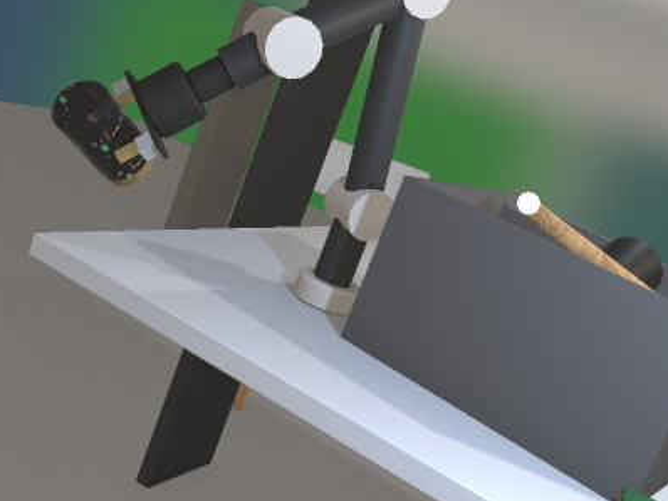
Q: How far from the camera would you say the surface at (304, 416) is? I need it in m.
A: 0.982 m
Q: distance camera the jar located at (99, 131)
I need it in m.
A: 1.039 m
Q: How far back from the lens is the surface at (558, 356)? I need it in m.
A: 1.029 m
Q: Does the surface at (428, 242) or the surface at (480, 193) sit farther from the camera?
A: the surface at (480, 193)
